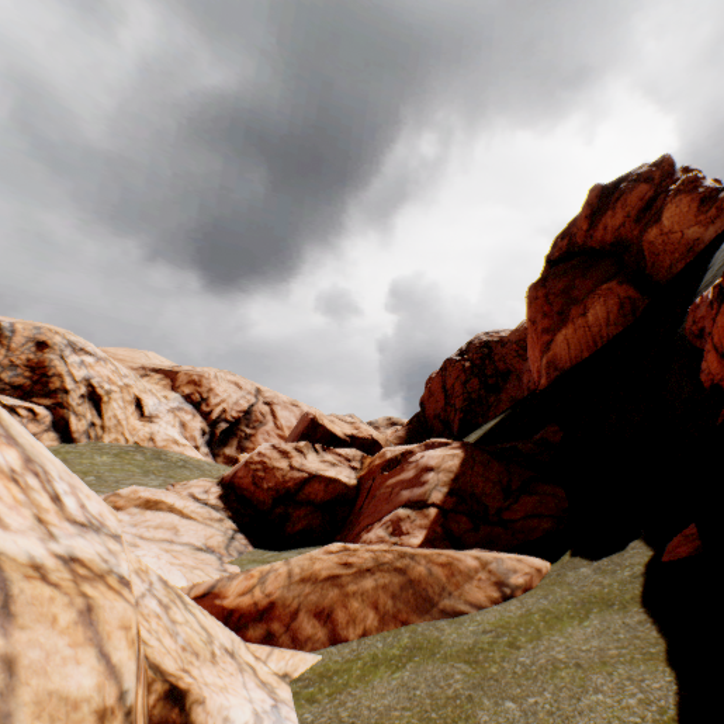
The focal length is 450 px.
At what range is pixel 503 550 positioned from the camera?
37.3 feet

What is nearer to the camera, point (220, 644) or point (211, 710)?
point (211, 710)

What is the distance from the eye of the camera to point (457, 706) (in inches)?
215

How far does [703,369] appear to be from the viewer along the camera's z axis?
10.1m

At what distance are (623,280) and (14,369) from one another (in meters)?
45.7

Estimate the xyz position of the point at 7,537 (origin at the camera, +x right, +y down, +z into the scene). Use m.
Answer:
(-2.12, 1.05, 2.67)

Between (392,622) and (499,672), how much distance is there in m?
2.54

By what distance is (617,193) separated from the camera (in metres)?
22.8

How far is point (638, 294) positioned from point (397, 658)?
19.8 m

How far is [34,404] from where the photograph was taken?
1480 inches

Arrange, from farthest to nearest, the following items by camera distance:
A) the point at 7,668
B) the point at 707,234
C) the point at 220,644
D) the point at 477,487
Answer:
the point at 707,234 > the point at 477,487 > the point at 220,644 > the point at 7,668

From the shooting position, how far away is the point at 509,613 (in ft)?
25.3

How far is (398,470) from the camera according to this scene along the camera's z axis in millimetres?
16836

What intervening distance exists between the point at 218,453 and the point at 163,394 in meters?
11.2

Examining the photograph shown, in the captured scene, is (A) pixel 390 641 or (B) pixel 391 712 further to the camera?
(A) pixel 390 641

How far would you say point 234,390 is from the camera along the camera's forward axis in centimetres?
6651

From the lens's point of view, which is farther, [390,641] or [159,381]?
[159,381]

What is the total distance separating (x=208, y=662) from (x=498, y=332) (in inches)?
1742

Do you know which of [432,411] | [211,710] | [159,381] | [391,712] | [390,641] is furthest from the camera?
[159,381]

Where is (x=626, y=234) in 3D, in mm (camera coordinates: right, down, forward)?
(12881, -6190, 22008)

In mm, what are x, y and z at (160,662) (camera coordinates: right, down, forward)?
(-1990, 2983, 4405)

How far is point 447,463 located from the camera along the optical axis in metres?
15.2

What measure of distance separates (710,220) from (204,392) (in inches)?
2295
